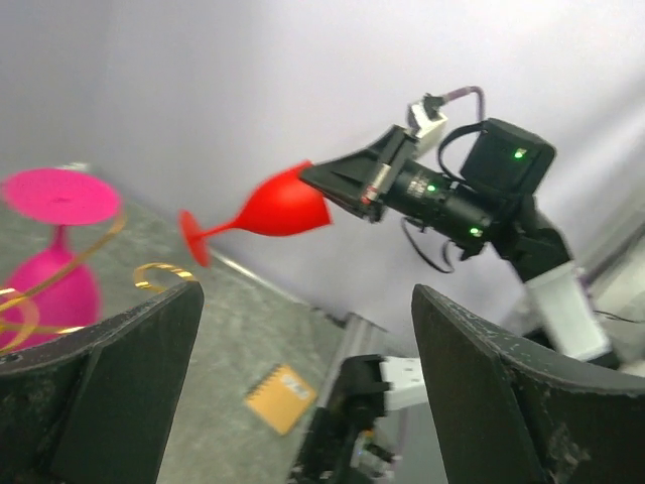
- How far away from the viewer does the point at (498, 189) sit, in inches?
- The depth is 14.7 in.
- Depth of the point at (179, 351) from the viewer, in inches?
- Close to 4.9 in.
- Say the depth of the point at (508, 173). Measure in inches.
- Maybe 14.4 in.
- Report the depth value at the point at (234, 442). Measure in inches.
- Roughly 21.7 in.
